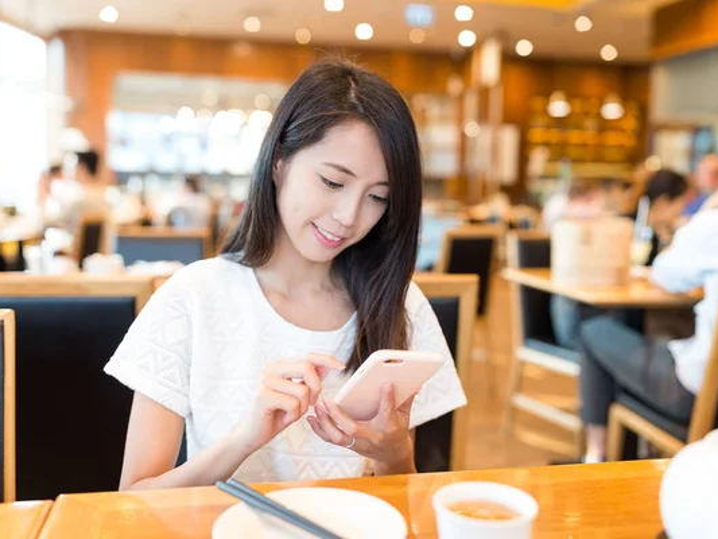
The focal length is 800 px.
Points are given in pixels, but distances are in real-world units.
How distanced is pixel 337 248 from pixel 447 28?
9666 millimetres

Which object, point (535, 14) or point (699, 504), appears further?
point (535, 14)

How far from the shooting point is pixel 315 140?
124 centimetres

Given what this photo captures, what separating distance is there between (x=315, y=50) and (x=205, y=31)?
406 inches

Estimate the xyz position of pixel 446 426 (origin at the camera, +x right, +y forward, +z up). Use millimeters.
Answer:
(194, 1769, -347)

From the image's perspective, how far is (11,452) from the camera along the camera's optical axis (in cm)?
111

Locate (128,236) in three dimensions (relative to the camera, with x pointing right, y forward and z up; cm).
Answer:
(-95, 334, 14)

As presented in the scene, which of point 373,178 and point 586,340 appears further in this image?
point 586,340

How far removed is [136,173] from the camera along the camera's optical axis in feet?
39.4

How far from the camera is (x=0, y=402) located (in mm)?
1094

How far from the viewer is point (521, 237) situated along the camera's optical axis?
148 inches

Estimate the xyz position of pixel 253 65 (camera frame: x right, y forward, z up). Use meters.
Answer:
(-1.57, 12.04, 3.05)

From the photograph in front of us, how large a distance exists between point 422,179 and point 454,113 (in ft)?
38.8

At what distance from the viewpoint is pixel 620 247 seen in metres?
2.85

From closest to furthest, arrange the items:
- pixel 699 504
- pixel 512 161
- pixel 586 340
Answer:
1. pixel 699 504
2. pixel 586 340
3. pixel 512 161

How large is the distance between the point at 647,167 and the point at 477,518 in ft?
25.7

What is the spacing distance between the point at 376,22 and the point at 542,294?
23.8 feet

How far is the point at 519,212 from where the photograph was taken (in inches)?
392

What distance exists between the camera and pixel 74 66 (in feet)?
37.4

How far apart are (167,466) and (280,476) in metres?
0.18

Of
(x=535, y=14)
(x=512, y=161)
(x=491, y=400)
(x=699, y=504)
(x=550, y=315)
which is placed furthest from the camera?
(x=512, y=161)

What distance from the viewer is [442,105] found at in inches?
501

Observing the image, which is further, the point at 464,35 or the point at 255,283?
the point at 464,35
